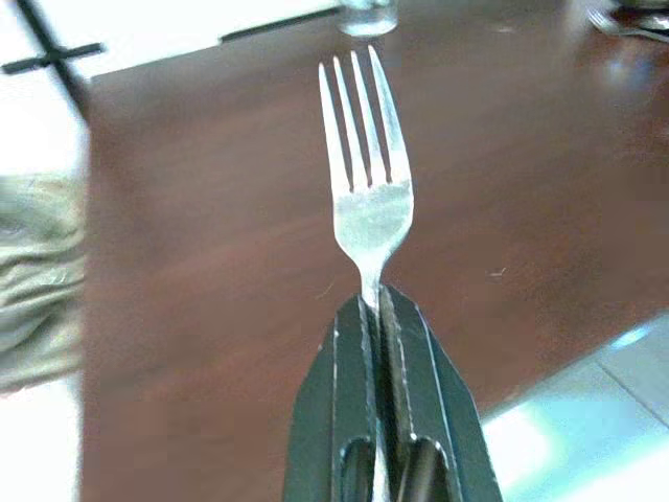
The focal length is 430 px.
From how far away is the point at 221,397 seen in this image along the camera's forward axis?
0.248 meters

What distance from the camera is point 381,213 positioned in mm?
126

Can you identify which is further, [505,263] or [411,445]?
[505,263]

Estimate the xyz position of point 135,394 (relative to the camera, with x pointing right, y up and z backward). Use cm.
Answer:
(-12.0, -8.7, -25.6)

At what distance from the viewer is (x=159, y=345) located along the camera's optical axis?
0.916 ft

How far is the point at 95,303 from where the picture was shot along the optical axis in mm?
303

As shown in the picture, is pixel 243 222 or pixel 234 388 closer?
pixel 234 388

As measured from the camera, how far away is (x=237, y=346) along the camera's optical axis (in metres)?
0.272

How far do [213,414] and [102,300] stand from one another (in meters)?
0.130

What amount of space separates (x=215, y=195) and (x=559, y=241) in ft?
0.914

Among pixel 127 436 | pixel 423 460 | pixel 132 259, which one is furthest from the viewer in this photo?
pixel 132 259

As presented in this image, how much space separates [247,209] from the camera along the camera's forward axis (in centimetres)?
36.2

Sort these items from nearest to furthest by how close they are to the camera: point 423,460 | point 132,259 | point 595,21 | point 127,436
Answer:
point 423,460
point 127,436
point 132,259
point 595,21

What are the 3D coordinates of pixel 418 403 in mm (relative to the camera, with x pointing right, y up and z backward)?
(13, -25, -71)

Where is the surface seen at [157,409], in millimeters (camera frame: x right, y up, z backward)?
(-104, -93, -249)

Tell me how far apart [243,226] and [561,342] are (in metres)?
0.241

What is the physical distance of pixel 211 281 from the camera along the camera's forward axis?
31.2cm

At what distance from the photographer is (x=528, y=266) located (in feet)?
0.931

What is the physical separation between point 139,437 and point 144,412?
0.015 metres

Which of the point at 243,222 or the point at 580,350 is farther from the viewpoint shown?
the point at 243,222

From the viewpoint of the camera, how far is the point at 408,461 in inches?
2.67

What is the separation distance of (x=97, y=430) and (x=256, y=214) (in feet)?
0.615

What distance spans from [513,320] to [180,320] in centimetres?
21.5
